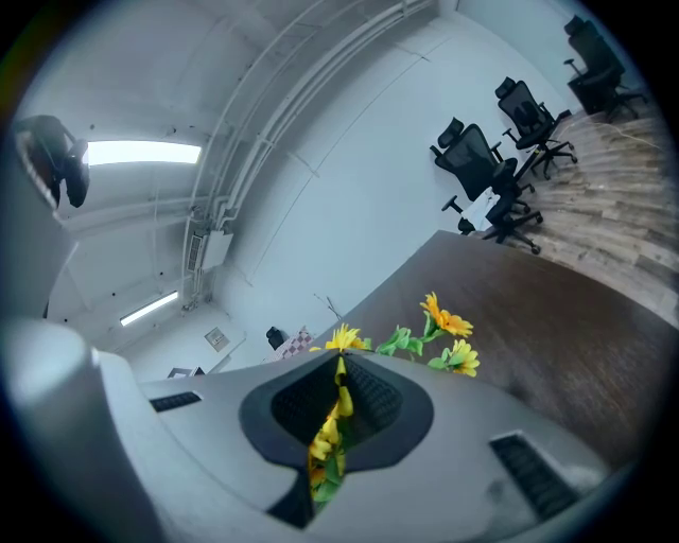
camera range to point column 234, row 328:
375 centimetres.
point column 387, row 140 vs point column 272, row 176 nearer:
Point column 387, row 140.
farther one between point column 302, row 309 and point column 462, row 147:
Point column 302, row 309.
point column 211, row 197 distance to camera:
200 centimetres.
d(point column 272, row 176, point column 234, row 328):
389 centimetres.
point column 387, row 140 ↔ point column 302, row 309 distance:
292 centimetres.
